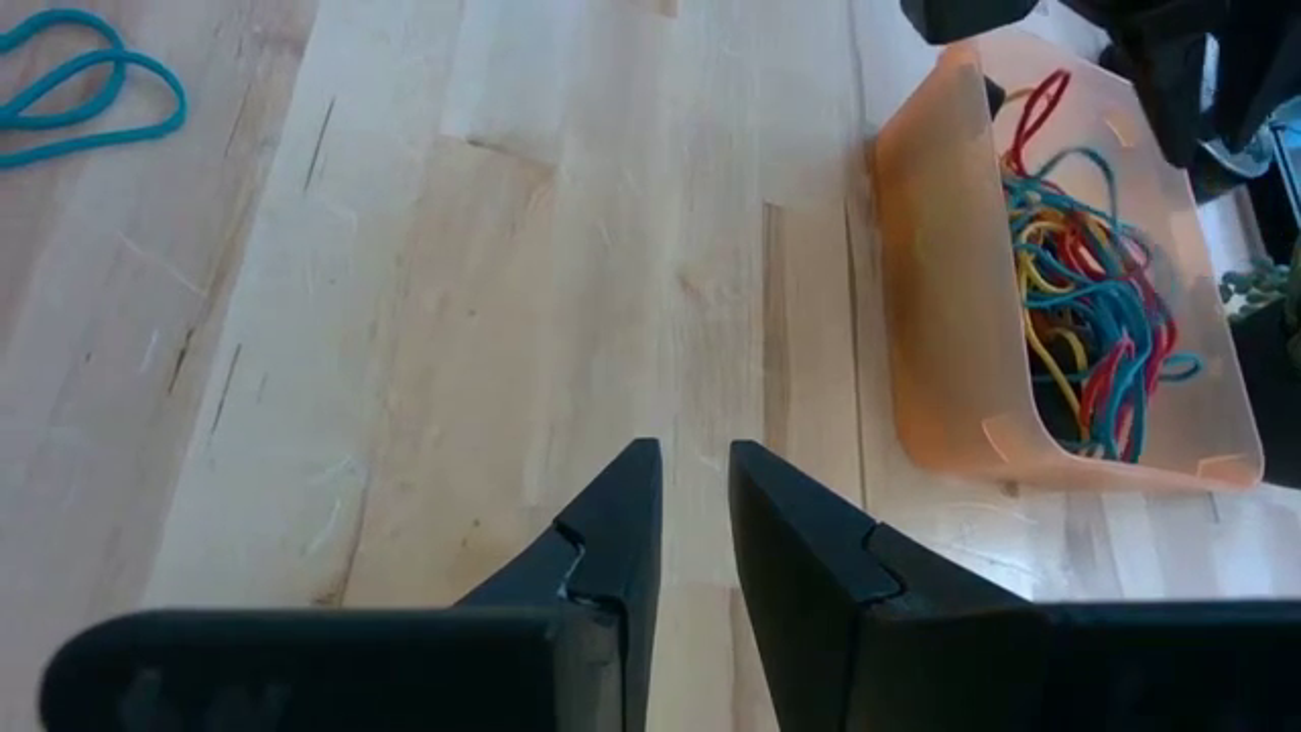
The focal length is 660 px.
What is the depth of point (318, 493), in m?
0.182
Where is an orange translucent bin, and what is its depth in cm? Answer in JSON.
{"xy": [972, 434], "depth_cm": 23.3}
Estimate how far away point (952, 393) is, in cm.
24.4
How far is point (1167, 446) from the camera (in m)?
0.275
